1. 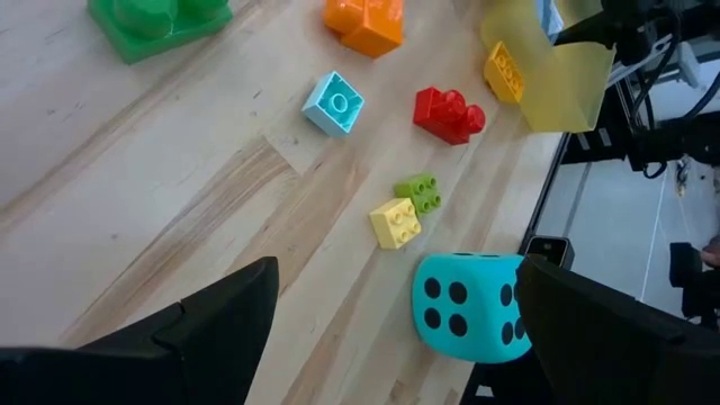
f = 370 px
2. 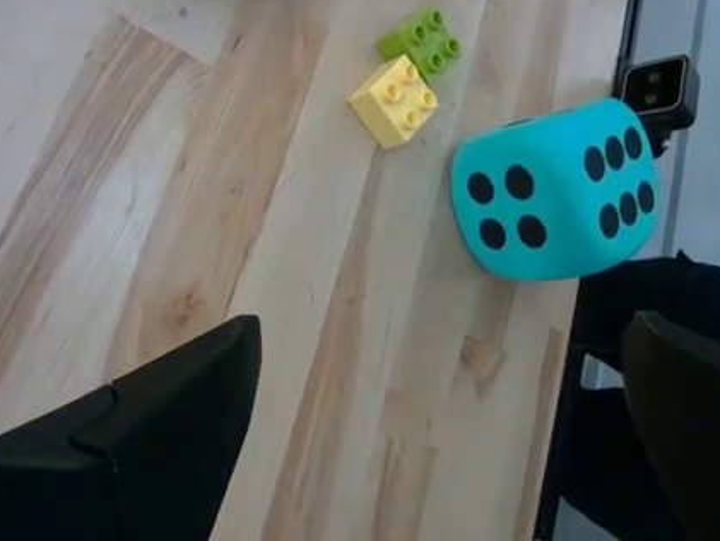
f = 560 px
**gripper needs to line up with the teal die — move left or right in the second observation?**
right

